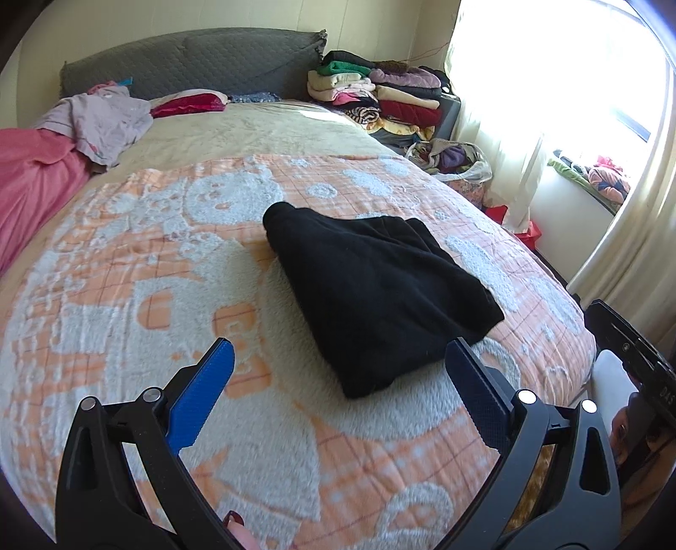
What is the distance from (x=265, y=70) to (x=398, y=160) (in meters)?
1.456

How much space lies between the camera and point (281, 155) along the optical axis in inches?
24.41

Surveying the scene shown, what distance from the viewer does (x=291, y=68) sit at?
1.463 metres

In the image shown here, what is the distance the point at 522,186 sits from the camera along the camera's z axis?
1.180 meters

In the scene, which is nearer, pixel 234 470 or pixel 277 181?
pixel 234 470

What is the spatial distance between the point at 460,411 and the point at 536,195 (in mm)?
1625

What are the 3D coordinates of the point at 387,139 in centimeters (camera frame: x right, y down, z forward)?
(32.6, -89.0, 154.2)

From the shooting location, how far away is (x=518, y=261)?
1.418 feet

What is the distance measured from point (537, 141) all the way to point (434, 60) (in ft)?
3.964

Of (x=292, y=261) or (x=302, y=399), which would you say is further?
(x=292, y=261)

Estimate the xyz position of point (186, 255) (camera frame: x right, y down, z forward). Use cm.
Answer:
(-19.7, -2.5, 29.8)

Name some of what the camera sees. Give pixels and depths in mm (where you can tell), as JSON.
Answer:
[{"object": "folded black garment", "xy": [377, 292], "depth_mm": 222}, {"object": "bright curtained window", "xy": [572, 85]}]

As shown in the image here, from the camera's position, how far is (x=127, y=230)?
1.025 ft

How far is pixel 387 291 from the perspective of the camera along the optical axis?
0.225 meters

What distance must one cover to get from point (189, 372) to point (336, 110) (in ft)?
5.667

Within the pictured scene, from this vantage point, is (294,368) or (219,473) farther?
(294,368)

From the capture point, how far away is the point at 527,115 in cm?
103.0

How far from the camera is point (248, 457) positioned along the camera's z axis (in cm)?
15.5
